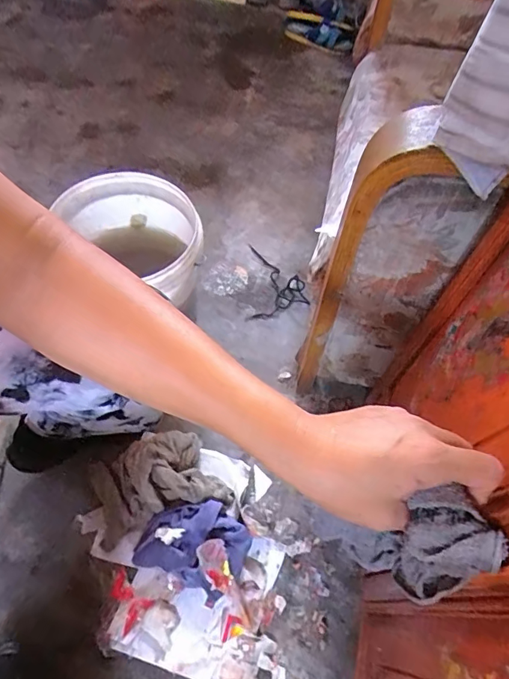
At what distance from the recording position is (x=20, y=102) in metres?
1.249

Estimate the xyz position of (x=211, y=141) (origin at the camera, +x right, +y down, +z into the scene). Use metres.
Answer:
(-0.118, -0.542, 1.265)

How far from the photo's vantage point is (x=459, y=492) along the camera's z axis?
0.294m

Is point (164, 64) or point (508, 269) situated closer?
point (508, 269)

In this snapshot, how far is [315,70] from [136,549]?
54.25 inches

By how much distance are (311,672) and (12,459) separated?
21.52 inches

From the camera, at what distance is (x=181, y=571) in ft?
2.296

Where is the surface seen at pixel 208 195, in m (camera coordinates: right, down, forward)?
(-0.113, -0.356, 1.144)

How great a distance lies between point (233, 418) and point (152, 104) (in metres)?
1.342

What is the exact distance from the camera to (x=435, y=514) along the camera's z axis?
28.6cm

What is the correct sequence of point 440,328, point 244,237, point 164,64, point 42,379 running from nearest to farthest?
point 42,379, point 440,328, point 244,237, point 164,64

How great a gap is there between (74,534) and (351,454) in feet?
2.025

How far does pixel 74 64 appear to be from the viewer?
1.405 meters

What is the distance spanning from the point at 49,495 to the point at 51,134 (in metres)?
0.956

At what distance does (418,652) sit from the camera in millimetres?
381

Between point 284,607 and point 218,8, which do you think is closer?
point 284,607

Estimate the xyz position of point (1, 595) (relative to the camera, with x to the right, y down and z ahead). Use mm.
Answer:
(-376, 380, 696)

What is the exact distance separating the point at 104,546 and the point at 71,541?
0.054 m

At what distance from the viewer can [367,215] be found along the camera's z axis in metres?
0.495

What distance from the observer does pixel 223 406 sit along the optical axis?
30.7cm

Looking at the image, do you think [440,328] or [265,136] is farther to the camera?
[265,136]

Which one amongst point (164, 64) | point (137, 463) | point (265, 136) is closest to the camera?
point (137, 463)

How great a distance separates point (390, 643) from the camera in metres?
0.441
